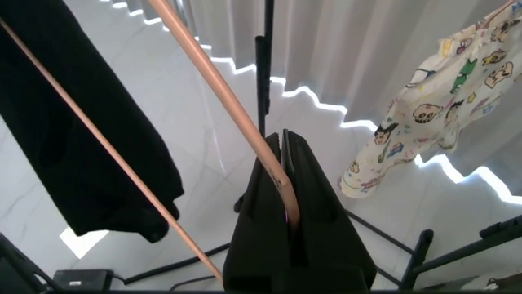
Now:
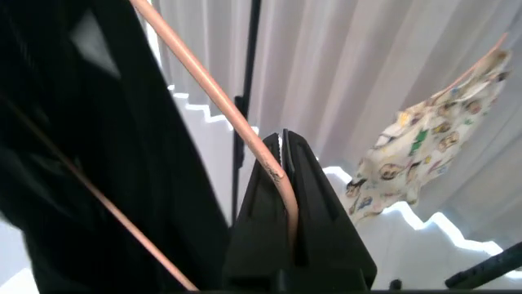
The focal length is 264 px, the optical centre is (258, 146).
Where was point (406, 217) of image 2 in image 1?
[446, 171]
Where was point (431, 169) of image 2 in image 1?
[475, 109]
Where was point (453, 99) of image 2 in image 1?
[513, 17]
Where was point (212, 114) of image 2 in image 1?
[237, 67]
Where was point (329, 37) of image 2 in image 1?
out of view
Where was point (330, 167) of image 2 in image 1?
[360, 121]
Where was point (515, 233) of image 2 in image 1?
out of view
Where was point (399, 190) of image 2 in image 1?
[435, 134]
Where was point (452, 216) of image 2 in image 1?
[498, 170]
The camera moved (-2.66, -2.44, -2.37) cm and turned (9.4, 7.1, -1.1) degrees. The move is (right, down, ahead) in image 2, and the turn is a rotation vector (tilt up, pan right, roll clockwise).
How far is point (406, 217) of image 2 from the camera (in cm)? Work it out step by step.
In image 1: (446, 171)
Lens distortion: small
Without the rotation = (446, 171) rotated by (-9.4, -7.1, 1.1) degrees = (404, 215)
Parallax in x = 404 − 406 = -2 px, too small to triangulate
Depth ≈ 132.3 cm
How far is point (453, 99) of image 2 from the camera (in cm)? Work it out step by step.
In image 1: (513, 17)
Lens distortion: small
Without the rotation = (513, 17) rotated by (-9.4, -7.1, 1.1) degrees = (446, 80)
Parallax in y = 80 − 99 = -19 px
Pixels from centre = 80 − 146 = -66 px
Depth = (focal length × move down − pixels from centre × move ahead) ÷ parallax = (264 × (-2.44) − (-66) × (-2.37)) ÷ (-19) = (-644.16 − 156.42) ÷ (-19) = -800.58 ÷ (-19) = 42.1 cm
